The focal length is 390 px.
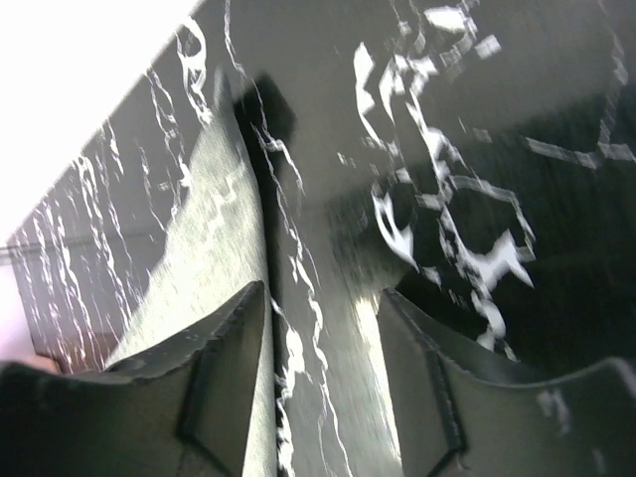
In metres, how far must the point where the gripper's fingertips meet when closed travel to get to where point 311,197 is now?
0.04

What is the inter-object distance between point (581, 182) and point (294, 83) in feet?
0.38

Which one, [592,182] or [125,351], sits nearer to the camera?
[592,182]

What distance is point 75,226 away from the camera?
1.343ft

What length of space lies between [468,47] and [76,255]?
449mm

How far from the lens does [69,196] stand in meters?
0.40

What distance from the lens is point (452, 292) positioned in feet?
0.44

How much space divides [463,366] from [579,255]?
0.06 m

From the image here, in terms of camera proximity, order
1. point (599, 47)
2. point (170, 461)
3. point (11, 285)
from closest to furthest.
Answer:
point (170, 461), point (599, 47), point (11, 285)

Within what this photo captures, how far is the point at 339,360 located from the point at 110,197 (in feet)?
0.84

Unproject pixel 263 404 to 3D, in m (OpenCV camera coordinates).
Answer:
(-0.033, 0.092, 0.220)

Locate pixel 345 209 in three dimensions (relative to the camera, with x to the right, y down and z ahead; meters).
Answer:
(0.010, -0.014, 0.160)

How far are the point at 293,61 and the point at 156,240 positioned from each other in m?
0.18

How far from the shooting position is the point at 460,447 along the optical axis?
0.211 ft

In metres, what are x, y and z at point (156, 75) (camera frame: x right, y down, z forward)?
(-0.103, -0.105, 0.240)

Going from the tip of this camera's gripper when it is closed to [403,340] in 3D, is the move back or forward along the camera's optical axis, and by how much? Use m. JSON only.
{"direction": "back", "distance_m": 0.043}

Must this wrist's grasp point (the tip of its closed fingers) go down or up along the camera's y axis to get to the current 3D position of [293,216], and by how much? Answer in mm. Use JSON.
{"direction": "up", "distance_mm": 32}

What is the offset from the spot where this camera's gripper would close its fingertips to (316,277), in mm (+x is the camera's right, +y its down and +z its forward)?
(-1, -3, 29)

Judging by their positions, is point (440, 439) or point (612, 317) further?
point (612, 317)

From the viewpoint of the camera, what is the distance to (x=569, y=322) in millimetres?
111

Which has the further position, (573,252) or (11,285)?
(11,285)

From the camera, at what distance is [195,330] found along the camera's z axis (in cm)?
9.7

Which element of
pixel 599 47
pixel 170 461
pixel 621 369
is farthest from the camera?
pixel 599 47

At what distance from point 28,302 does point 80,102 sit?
1.787ft

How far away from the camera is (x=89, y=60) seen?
0.828ft

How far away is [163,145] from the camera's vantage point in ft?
0.82

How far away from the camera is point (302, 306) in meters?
0.19
